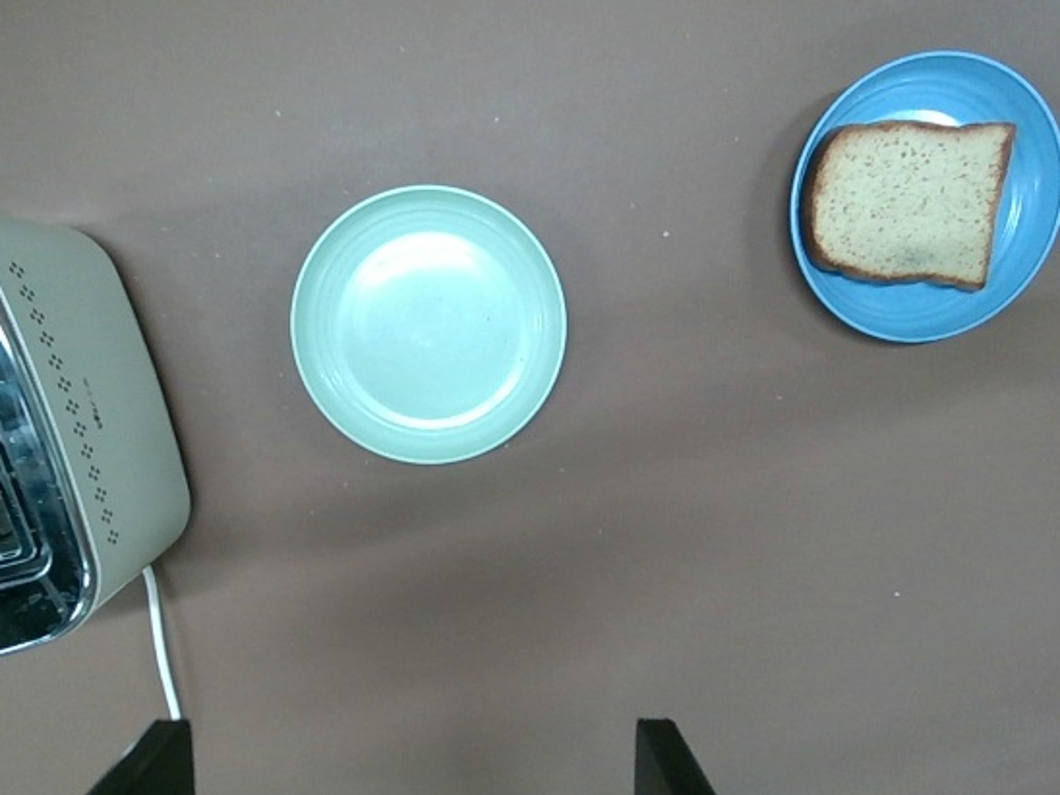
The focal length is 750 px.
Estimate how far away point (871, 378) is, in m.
0.577
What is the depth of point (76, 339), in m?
0.448
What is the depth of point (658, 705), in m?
0.630
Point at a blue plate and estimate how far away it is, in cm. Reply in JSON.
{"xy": [942, 86], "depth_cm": 53.0}
